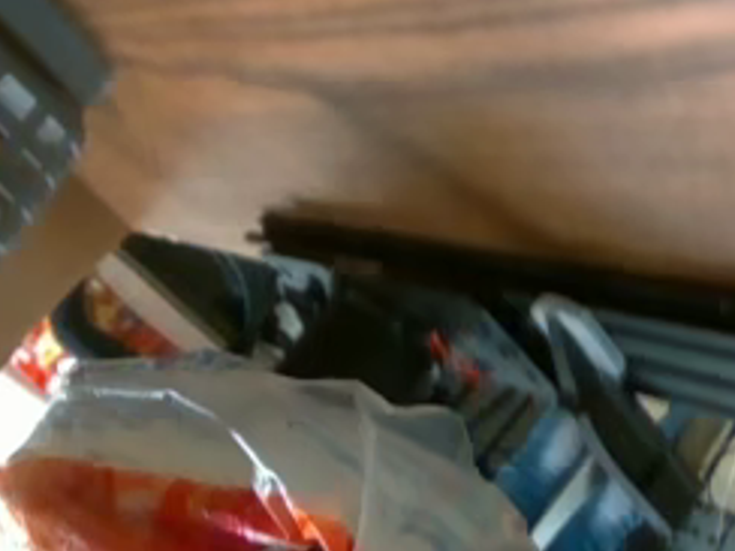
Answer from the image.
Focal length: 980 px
* **pixel <40, 281> or pixel <525, 200> nearer camera:** pixel <525, 200>
* **pixel <685, 55> or pixel <245, 176> nearer camera:** pixel <685, 55>
* **viewer distance to pixel <543, 326>:** 14.4 in
